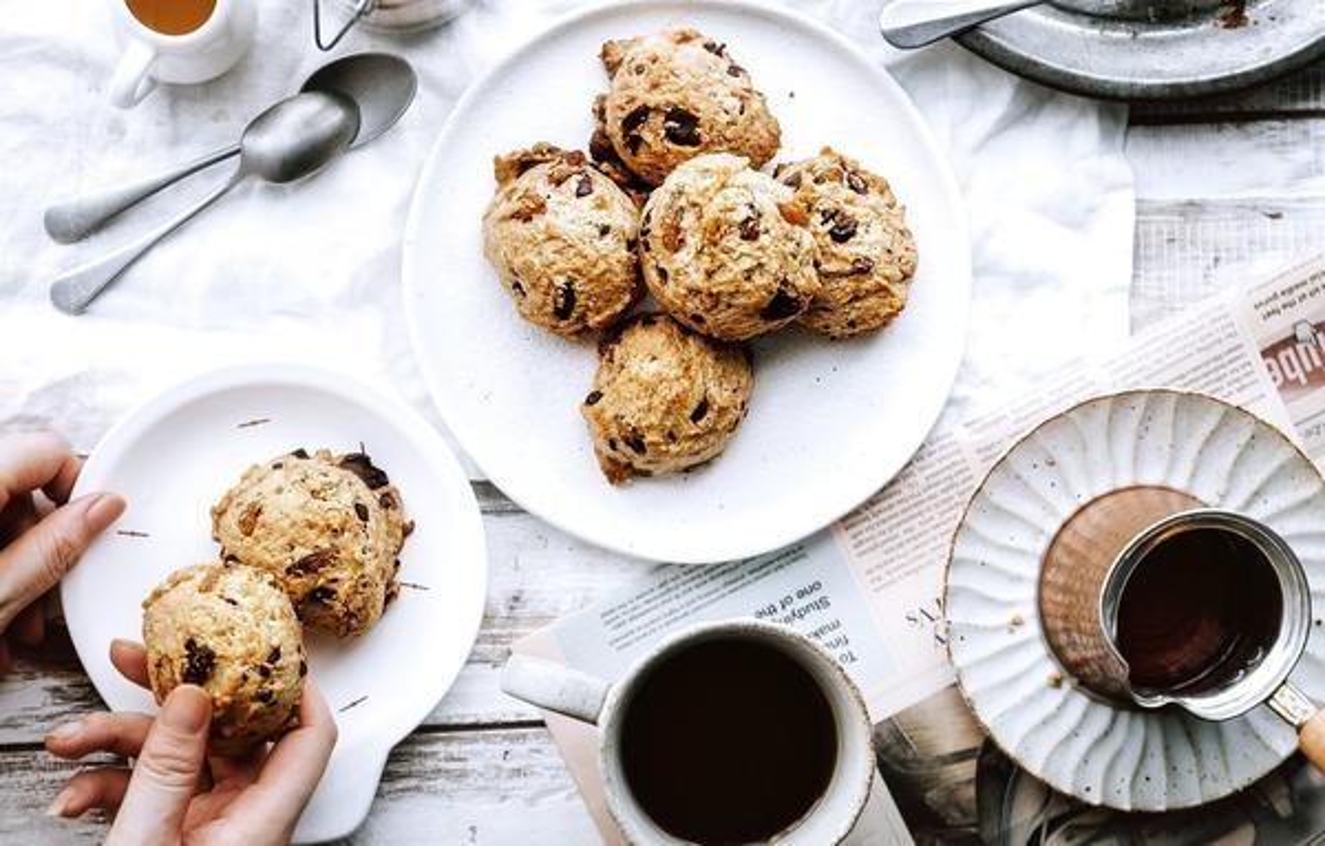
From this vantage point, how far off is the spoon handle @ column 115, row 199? 77.2 centimeters
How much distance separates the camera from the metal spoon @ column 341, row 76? 77.3 centimeters
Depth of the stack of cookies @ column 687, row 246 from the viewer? 71.1 centimeters
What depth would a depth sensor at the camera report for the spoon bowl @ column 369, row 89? 77.4 centimeters
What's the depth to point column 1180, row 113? 79.2 centimeters
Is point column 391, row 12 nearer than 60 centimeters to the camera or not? no
